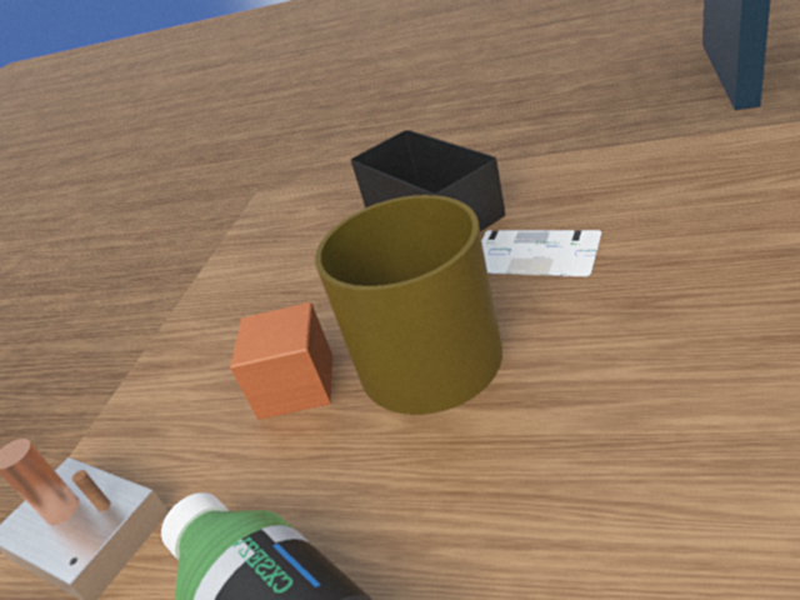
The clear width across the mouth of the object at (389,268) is 8 cm.
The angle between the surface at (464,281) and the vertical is 0 degrees.
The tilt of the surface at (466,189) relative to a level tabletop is 90 degrees.
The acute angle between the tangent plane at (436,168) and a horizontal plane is 90 degrees.
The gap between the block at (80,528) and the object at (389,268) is 13 cm.
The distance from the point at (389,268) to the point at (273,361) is 9 cm.
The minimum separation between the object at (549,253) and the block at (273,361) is 12 cm.
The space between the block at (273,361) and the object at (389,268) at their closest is 2 cm.
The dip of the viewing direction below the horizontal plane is 36 degrees.
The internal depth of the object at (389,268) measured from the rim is 9 cm.
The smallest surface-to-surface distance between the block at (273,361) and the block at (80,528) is 7 cm.
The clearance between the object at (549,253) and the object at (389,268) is 3 cm.
